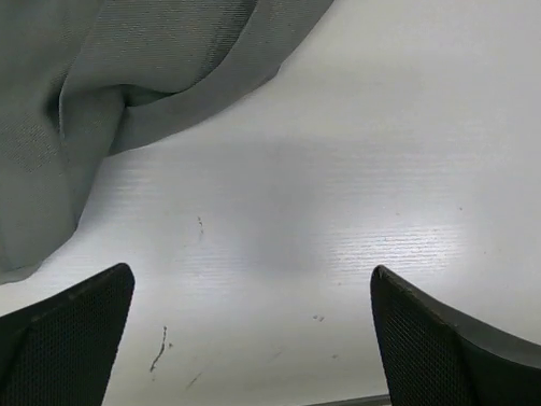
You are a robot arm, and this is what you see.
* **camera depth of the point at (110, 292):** 5 inches
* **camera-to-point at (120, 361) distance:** 12 inches
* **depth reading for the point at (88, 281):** 5 inches
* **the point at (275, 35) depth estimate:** 10 inches
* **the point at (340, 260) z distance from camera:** 13 inches
